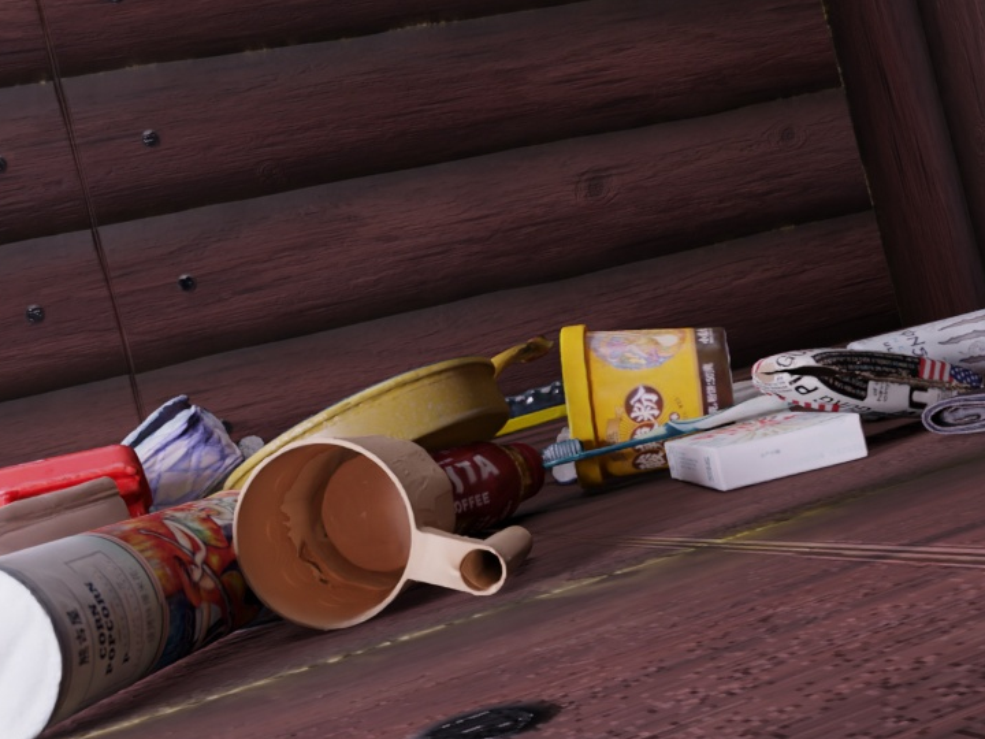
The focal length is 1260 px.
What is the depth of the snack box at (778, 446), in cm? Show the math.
Edge pixels: (669, 472), (862, 426)
Actual span across the line of sight ≈ 12.1 cm
Span in the image = sqrt((862 - 669)^2 + (472 - 426)^2) = 198 px
Distance from the camera = focal length * actual span / span in the image = 1260 * 12.1 / 198 = 77.0 cm
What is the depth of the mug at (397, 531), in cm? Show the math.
Edge pixels: (254, 593), (529, 533)
Actual span across the line of sight ≈ 13.3 cm
Span in the image = sqrt((529 - 254)^2 + (593 - 533)^2) = 281 px
Distance from the camera = focal length * actual span / span in the image = 1260 * 13.3 / 281 = 59.6 cm
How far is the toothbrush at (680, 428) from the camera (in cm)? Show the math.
Edge pixels: (543, 459), (782, 400)
Actual span across the line of sight ≈ 16.2 cm
Span in the image = sqrt((782 - 543)^2 + (459 - 400)^2) = 246 px
Distance from the camera = focal length * actual span / span in the image = 1260 * 16.2 / 246 = 83.0 cm
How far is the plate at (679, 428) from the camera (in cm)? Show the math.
Edge pixels: (545, 467), (763, 394)
Actual span across the line of sight ≈ 19.2 cm
Span in the image = sqrt((763 - 545)^2 + (467 - 394)^2) = 230 px
Distance from the camera = focal length * actual span / span in the image = 1260 * 19.2 / 230 = 105.2 cm
